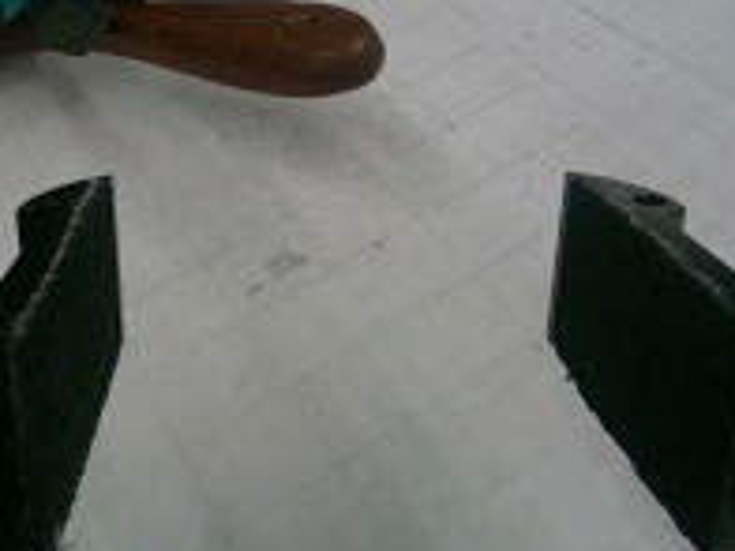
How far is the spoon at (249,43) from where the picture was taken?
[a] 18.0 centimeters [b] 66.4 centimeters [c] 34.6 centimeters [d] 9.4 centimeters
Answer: a
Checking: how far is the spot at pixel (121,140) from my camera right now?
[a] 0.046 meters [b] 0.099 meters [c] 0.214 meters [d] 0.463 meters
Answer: c
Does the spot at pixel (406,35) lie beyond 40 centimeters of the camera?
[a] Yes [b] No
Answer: b
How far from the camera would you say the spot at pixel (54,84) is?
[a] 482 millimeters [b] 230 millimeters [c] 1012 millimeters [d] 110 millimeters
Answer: b
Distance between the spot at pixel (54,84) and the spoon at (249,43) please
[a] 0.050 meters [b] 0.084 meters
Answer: b
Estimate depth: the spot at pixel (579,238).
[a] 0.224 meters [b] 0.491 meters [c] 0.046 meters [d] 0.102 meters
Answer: d
